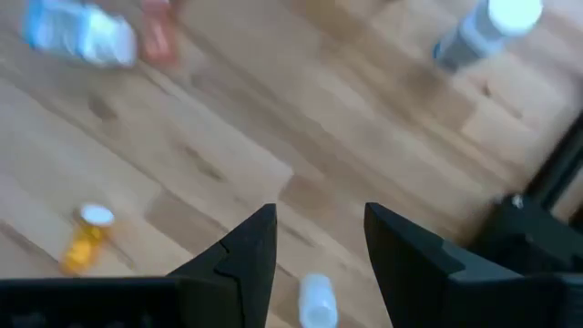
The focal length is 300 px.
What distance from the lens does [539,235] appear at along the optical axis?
270 millimetres

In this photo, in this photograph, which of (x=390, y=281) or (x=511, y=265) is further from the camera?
(x=511, y=265)

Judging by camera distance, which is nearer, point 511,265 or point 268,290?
point 268,290

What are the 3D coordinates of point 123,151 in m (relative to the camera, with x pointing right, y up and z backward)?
(-0.182, 0.014, -0.306)

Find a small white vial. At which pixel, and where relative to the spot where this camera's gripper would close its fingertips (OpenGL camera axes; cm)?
[317,299], offset (0.6, -9.3, -13.4)

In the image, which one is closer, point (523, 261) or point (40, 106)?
point (523, 261)

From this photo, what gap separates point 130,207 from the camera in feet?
1.004

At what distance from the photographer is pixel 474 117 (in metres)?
0.299

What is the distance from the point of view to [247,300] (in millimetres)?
64

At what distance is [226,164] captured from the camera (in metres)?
0.304

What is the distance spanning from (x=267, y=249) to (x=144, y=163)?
0.270 meters

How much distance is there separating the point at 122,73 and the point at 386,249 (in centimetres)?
32.6

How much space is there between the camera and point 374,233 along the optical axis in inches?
3.77

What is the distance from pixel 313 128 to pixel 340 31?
0.340 feet

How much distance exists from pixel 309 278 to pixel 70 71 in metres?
0.329

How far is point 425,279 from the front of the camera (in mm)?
67

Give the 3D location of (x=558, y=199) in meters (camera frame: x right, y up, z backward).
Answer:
(0.252, -0.033, -0.282)

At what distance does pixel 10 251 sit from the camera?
0.308 metres
